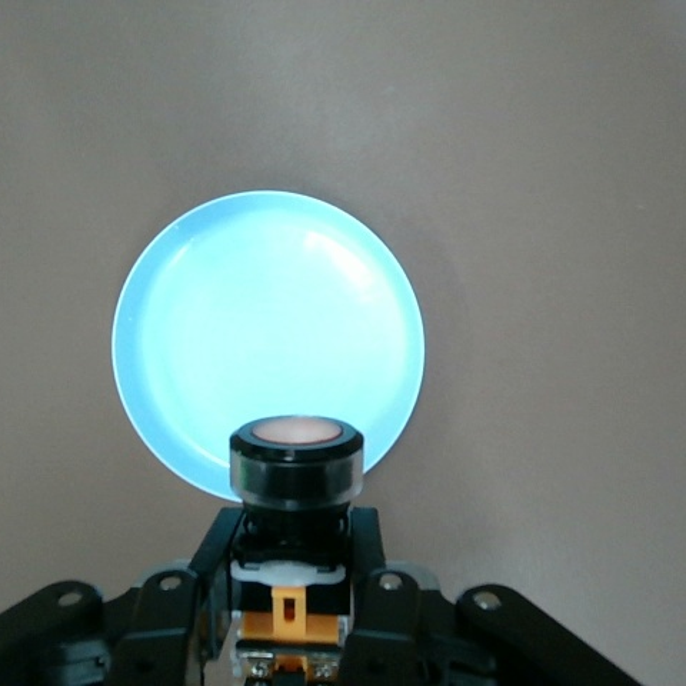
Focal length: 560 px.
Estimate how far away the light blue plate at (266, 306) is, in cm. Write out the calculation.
Actual size ≈ 18.5 cm
Edges: (114, 374), (415, 305)
Size in pixels = √((415 - 114)² + (374 - 305)²) = 309 px
Distance = focal length · actual size / size in pixels = 560 · 18.5 / 309 = 33.5 cm
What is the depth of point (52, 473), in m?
0.36
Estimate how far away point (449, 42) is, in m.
0.33
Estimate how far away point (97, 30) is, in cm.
34.0
